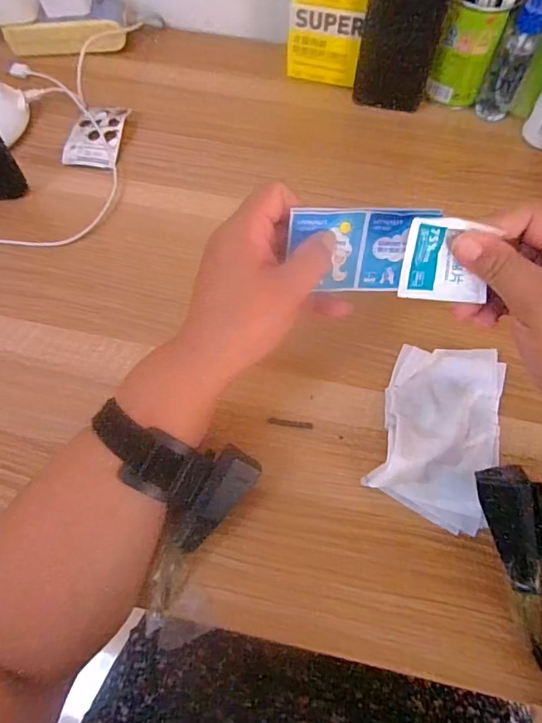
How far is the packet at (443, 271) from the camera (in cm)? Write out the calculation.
Opposite edges: (408, 235), (500, 235)
Real size: about 5.3 cm
Apparent size = 500 - 408 = 92 px
Focal length: about 480 px
Distance = focal length * real size / apparent size = 480 * 5.3 / 92 = 27.7 cm
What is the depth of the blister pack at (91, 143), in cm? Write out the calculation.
Opposite edges: (62, 164), (129, 111)
Real size: about 8.7 cm
Apparent size = sqrt((129 - 62)^2 + (164 - 111)^2) = 85 px
Distance = focal length * real size / apparent size = 480 * 8.7 / 85 = 49.1 cm
